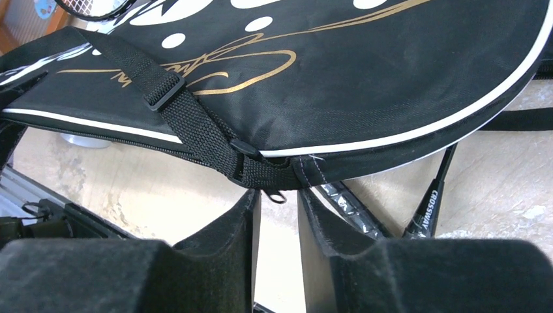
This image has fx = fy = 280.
Query: If I'm looking through this camera, how far away is the surface at 215,251? [mm]
Result: 66 millimeters.
Query: What's the range from the camera to the surface at 298,78? [mm]
Result: 155 millimeters.
Query: Which is farther from the spot the photo was taken from, the surface at 110,104 or the surface at 522,72?
Result: The surface at 110,104.
Query: How much is the distance from the surface at 522,72 to the surface at 298,78? [mm]
Result: 104 millimeters.
Query: How far apart, point to point, are the surface at 488,15 and the surface at 302,15? [mm]
Result: 109 millimeters.
